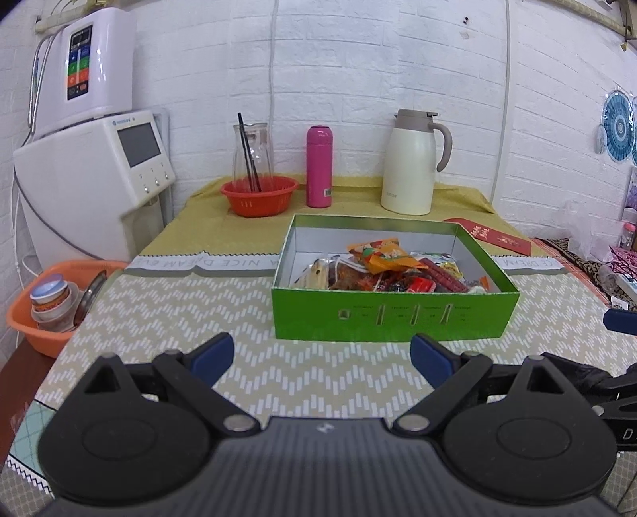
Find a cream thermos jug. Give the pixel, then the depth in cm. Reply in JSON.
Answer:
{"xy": [411, 162], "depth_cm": 64.6}

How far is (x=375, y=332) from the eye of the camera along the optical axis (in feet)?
1.01

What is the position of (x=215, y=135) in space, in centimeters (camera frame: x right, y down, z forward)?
(-29.6, -33.9, 68.8)

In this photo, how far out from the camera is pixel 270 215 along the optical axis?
25.32 inches

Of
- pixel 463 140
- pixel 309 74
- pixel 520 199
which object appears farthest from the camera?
pixel 520 199

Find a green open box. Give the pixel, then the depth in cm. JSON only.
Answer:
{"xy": [394, 316], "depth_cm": 29.6}

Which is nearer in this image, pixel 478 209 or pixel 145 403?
pixel 145 403

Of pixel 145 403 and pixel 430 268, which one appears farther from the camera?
pixel 430 268

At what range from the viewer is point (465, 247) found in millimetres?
436

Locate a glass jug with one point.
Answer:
(262,158)

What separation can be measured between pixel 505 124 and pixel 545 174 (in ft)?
0.82

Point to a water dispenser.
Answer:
[91,182]

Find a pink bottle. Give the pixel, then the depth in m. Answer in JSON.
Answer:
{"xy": [319, 171], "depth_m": 0.673}

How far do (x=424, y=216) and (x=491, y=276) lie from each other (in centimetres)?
36.8

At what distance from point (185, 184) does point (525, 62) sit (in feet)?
3.56

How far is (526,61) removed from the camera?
0.59m

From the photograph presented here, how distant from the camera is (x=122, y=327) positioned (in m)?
0.31

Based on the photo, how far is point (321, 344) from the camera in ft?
1.02

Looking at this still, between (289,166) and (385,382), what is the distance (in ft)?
2.06

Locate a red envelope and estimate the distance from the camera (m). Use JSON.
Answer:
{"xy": [488, 236], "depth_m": 0.602}

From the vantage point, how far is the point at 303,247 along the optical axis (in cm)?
48.6

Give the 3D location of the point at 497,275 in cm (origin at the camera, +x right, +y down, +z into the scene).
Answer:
(21.7, 1.5, 33.7)

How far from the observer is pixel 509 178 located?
779mm
